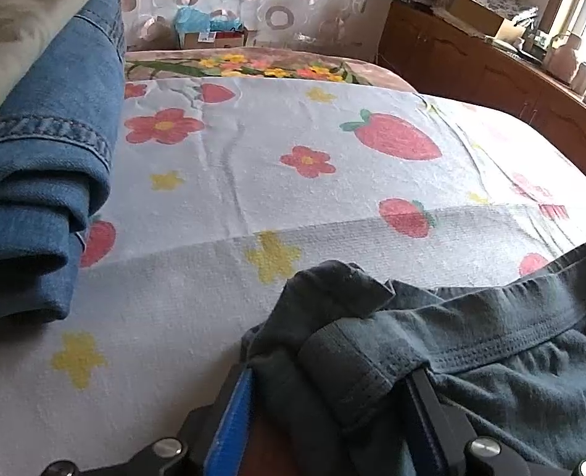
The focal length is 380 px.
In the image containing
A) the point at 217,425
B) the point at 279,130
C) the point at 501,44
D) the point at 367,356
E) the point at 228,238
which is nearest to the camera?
the point at 217,425

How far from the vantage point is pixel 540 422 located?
4.13 inches

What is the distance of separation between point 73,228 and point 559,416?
194 mm

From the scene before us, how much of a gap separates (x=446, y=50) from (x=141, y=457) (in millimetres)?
1970

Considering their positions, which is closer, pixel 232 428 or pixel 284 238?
pixel 232 428

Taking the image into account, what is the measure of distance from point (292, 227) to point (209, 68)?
105.0 cm

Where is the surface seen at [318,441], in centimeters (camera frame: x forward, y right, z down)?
(10.1, 0.7, 6.0)

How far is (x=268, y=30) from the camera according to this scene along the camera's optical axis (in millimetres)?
1775

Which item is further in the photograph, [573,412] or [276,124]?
[276,124]

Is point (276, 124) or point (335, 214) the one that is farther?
point (276, 124)

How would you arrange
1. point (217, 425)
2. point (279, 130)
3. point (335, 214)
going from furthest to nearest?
point (279, 130)
point (335, 214)
point (217, 425)

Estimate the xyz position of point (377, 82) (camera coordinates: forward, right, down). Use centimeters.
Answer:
(124.7, 28.5, -55.9)

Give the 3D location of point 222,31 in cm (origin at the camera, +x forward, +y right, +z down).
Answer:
(158.9, -34.9, -98.3)

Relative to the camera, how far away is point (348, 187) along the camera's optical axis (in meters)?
0.224

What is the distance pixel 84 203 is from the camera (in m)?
0.119

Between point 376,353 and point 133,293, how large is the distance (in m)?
0.098

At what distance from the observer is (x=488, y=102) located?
143.1cm

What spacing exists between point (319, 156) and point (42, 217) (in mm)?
177

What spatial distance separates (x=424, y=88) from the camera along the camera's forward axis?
1.786m

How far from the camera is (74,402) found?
0.106 metres

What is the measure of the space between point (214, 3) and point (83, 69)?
1.883m

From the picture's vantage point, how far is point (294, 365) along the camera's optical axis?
0.378ft

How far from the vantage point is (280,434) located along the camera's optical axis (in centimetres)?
11.3
